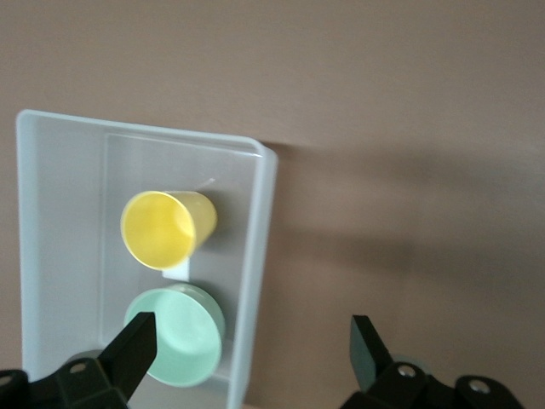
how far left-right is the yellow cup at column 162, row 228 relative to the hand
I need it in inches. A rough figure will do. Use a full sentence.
The TCP must translate sideways to align with the yellow cup at column 162, row 228, by 5 in to the left.
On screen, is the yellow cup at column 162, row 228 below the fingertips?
No.
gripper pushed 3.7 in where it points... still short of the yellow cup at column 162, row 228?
yes
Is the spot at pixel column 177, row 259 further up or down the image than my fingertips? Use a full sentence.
The spot at pixel column 177, row 259 is further up in the image.
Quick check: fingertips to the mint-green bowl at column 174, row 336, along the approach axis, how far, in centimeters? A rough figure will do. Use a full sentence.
Along where the gripper points, the separation between its tips and the mint-green bowl at column 174, row 336 is 25 cm.
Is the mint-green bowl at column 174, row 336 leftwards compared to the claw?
yes
